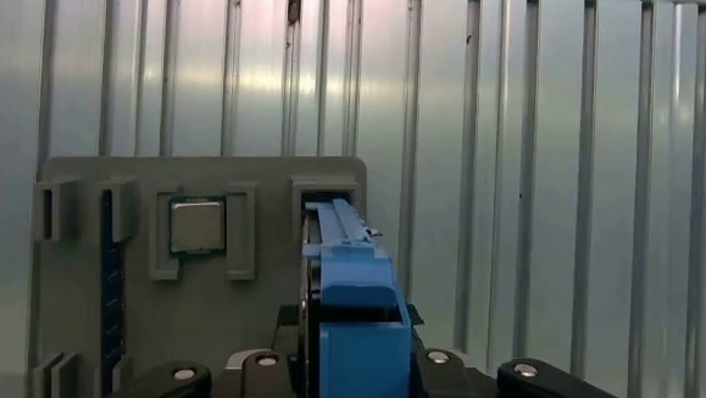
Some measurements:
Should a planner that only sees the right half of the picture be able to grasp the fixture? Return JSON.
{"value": "no"}
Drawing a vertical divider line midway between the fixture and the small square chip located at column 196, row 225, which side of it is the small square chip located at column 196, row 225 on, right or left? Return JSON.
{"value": "right"}
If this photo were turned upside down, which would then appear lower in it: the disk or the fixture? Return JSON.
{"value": "the fixture"}
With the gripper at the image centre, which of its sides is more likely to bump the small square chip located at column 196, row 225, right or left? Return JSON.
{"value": "left"}
